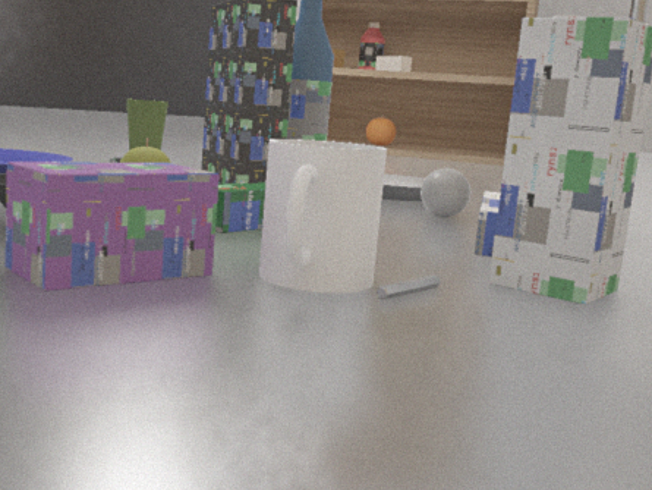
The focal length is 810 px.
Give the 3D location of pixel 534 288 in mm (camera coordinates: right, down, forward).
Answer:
(147, 31, 592)

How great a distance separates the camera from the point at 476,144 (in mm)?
2250

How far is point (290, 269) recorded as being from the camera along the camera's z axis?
536mm

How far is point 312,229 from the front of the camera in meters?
0.528

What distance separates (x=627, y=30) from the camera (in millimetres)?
541

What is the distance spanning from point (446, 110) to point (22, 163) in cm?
186.0

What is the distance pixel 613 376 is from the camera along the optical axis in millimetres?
419

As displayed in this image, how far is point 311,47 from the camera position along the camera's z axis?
1.107m

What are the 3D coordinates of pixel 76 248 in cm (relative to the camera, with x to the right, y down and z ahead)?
(-15.2, 0.2, 47.9)

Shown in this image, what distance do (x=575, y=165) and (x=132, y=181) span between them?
29.8 cm

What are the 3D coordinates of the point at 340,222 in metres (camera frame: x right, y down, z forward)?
(0.009, -0.015, 0.529)

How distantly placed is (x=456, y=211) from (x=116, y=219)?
0.535m

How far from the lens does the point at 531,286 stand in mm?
593

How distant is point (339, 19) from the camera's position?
229.4 centimetres

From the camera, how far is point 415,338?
1.480 feet
